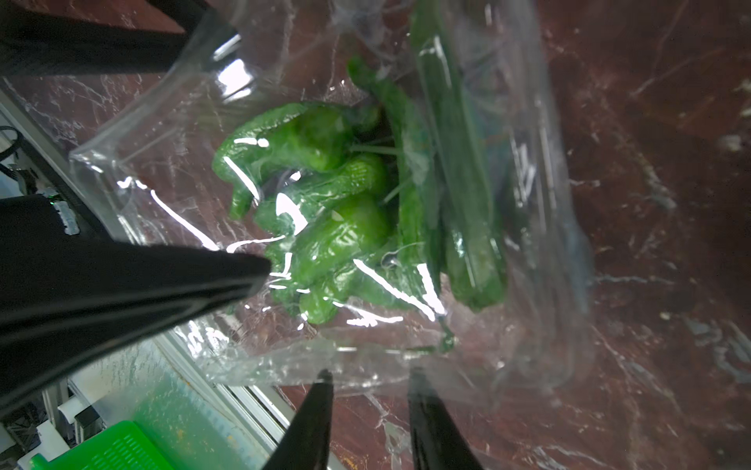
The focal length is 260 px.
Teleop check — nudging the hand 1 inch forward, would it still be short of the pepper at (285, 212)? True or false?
True
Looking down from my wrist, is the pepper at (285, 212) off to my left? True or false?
True
